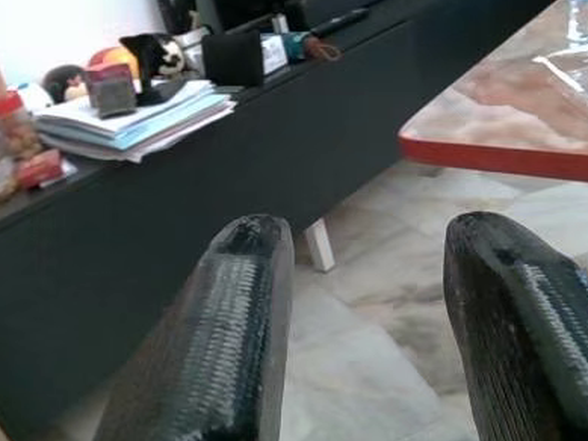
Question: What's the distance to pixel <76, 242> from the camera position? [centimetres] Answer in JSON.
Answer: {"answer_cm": 95.2}

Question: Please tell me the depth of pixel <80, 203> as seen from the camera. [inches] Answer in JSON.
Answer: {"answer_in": 37.1}

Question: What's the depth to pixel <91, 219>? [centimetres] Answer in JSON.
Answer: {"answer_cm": 96.0}

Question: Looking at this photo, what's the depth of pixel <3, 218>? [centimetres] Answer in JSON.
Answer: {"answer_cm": 88.8}

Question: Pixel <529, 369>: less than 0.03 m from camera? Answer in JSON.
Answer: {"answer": false}

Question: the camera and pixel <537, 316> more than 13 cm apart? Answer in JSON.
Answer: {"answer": false}

